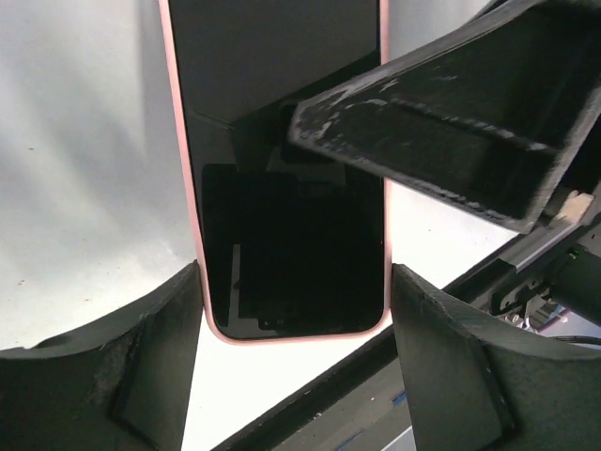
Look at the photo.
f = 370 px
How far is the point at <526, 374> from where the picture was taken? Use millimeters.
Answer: 56
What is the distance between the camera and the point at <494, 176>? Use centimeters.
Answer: 11.1
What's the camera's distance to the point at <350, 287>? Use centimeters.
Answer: 14.4
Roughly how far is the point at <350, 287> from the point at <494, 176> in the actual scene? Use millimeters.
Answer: 65
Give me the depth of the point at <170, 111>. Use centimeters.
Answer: 14.3
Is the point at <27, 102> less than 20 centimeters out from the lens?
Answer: yep
